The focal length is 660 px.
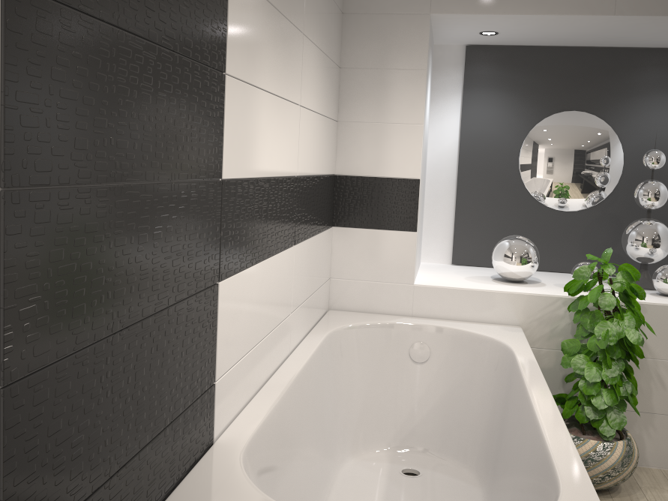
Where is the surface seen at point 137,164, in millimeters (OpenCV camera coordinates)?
(-383, -167, 1288)

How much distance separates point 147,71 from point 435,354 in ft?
7.96

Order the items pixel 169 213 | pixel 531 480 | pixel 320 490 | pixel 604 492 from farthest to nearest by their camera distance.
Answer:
1. pixel 604 492
2. pixel 320 490
3. pixel 531 480
4. pixel 169 213

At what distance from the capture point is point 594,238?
13.5 ft

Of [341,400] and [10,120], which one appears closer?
[10,120]

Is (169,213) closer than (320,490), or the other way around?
(169,213)

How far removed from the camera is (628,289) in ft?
10.1

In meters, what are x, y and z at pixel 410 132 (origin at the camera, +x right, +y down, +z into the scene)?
(0.40, -0.61, 3.43)

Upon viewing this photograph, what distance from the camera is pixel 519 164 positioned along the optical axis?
4146 millimetres

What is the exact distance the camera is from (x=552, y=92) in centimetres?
406

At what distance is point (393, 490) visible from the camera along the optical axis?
9.78 feet

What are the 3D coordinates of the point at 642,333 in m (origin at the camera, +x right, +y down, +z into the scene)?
(1.55, 0.41, 3.36)

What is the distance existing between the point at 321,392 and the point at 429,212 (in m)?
1.78

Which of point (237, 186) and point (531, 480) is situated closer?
point (237, 186)

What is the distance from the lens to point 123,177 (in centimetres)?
124

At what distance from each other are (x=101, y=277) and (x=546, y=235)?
136 inches

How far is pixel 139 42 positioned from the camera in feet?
4.11

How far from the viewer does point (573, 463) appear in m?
1.85

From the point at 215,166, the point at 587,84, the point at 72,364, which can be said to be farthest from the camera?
the point at 587,84

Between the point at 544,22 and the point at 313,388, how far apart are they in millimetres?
2219

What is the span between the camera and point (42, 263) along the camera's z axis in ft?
3.31

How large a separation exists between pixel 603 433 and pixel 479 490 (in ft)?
2.04

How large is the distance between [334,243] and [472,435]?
1190mm
